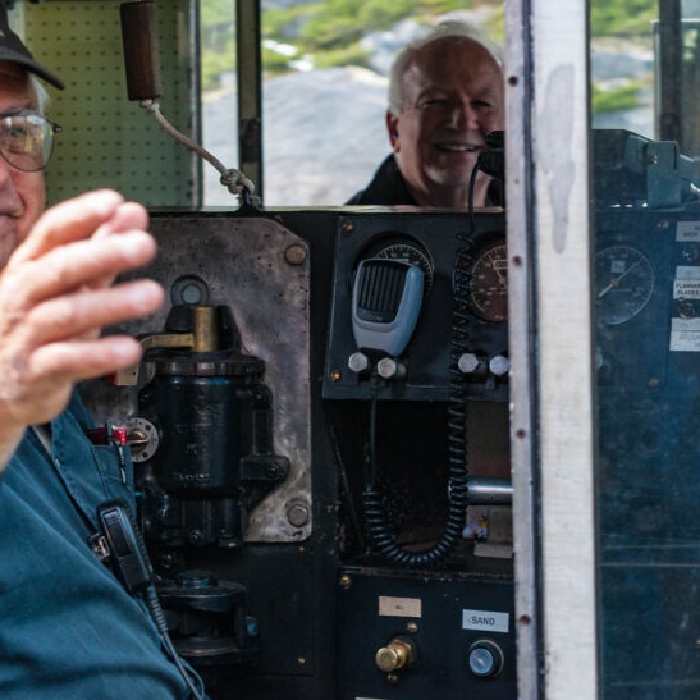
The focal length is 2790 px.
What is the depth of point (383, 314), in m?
2.517
